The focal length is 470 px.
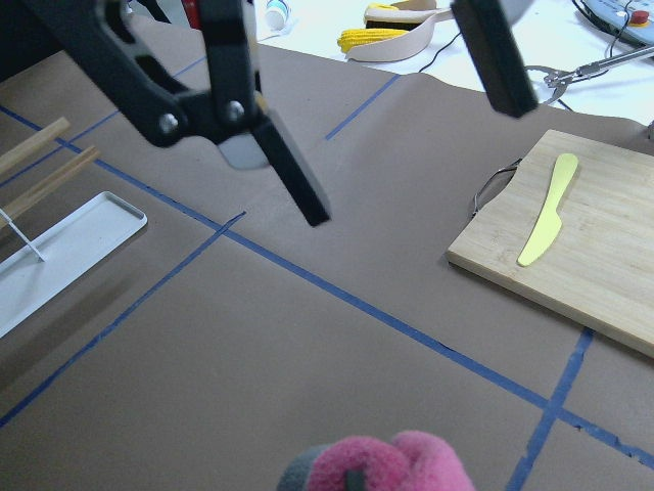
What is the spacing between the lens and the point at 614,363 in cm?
39.0

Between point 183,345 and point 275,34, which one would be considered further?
point 275,34

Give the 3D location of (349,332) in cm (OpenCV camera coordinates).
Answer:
(2.1, 8.5, 45.4)

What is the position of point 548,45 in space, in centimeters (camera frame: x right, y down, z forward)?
(44.8, -40.4, 96.0)

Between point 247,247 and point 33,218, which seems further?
point 33,218

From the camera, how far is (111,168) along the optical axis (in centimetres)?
72.4

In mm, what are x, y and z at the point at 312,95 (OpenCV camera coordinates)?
(-26, -241, 770)

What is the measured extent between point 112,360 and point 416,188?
1.268 ft

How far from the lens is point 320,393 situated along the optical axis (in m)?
0.416

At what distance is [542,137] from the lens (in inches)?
22.75

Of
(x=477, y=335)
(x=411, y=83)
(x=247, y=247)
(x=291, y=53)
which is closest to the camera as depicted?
(x=477, y=335)

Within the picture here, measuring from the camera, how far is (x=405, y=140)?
644mm

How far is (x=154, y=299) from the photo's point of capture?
1.721 ft

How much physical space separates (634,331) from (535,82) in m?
0.621

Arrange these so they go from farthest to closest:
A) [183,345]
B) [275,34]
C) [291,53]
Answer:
[275,34], [291,53], [183,345]

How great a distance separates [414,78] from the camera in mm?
750

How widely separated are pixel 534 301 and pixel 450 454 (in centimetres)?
31.6

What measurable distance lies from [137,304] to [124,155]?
31.7cm

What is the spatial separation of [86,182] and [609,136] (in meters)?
0.722

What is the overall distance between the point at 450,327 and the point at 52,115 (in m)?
0.836

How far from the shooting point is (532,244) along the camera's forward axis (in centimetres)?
46.7

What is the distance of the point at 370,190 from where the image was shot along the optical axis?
58.8cm
